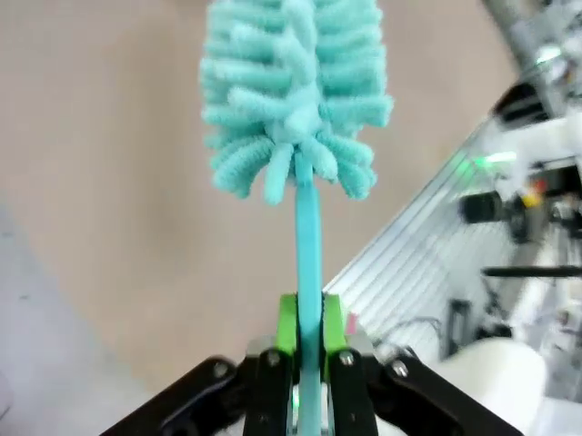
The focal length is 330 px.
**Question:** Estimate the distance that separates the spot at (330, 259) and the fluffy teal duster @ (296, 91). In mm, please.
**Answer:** Approximately 345 mm

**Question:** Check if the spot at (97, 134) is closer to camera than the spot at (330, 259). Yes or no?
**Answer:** Yes

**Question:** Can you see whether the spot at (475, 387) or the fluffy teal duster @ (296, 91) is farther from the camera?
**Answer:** The spot at (475, 387)

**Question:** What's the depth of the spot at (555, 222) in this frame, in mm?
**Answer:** Approximately 919 mm

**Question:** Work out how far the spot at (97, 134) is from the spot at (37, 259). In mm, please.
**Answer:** Approximately 156 mm

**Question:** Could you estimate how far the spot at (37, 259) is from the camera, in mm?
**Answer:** Approximately 284 mm

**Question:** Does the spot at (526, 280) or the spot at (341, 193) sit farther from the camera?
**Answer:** The spot at (526, 280)

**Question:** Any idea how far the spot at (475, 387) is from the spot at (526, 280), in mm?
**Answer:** Approximately 736 mm

